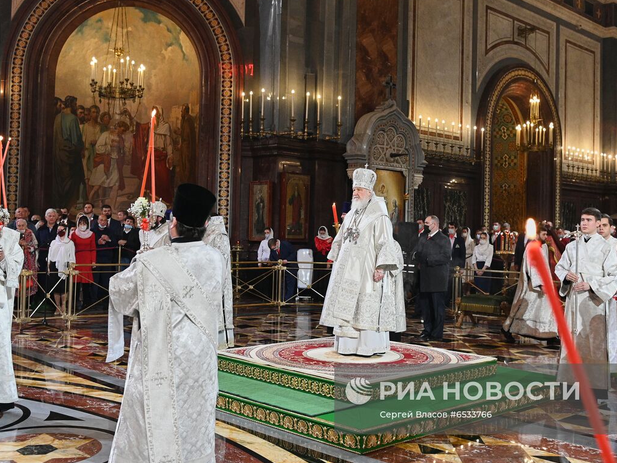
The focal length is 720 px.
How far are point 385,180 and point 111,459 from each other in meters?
12.1

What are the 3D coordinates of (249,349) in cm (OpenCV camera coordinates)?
(-62, 123, 751)

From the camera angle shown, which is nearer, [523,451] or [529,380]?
[523,451]

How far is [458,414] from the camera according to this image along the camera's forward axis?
5.87 meters

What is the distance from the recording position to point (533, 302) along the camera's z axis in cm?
917

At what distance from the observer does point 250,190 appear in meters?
14.3

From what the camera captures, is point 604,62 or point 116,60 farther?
point 604,62

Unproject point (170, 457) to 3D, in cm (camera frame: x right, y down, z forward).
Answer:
(-69, 113, 365)

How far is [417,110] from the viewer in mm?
17261

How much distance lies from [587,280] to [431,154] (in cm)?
1101

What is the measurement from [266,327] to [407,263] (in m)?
3.62

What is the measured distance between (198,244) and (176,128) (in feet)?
40.2

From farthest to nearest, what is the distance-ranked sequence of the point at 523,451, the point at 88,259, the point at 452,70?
the point at 452,70 → the point at 88,259 → the point at 523,451

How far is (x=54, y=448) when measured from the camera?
16.1ft

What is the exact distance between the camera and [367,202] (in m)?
7.22

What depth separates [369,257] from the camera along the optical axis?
7088 mm

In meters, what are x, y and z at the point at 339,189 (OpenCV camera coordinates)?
(0.65, -0.90, 15.06)

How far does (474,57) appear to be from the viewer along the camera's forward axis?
18.8m

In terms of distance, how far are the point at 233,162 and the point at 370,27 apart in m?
4.50

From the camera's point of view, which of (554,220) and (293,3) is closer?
(293,3)

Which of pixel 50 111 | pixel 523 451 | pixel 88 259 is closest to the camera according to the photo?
pixel 523 451

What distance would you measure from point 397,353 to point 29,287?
238 inches

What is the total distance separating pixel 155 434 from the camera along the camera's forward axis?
3.64 meters
